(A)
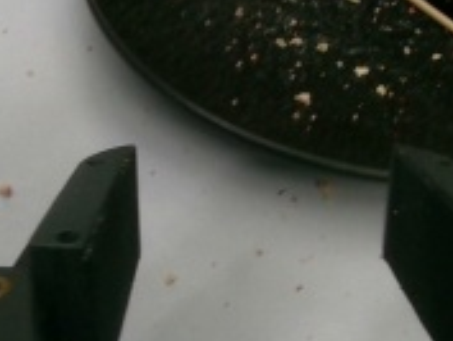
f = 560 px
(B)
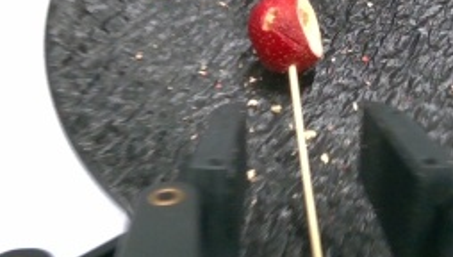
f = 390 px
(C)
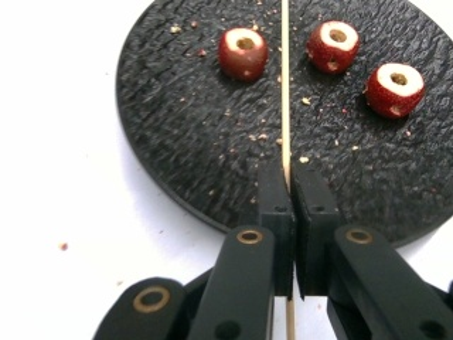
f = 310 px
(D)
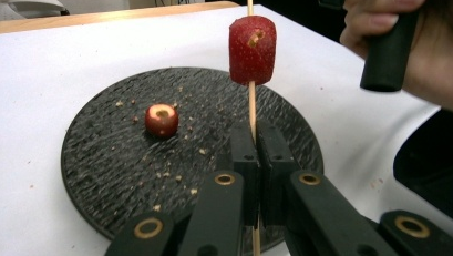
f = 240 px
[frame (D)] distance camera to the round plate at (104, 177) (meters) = 0.167
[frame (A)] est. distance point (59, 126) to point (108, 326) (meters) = 0.111
